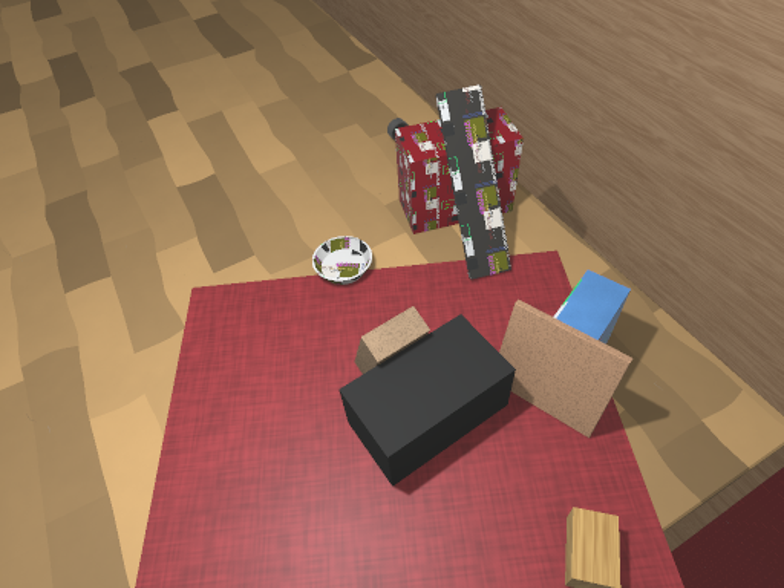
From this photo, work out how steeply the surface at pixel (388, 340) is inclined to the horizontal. About 20 deg
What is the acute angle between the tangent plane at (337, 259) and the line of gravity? About 89 deg
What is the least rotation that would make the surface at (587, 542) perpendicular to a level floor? About 90 deg
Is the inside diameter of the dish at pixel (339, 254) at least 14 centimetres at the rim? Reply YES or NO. NO
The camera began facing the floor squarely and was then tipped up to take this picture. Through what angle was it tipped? About 39 deg
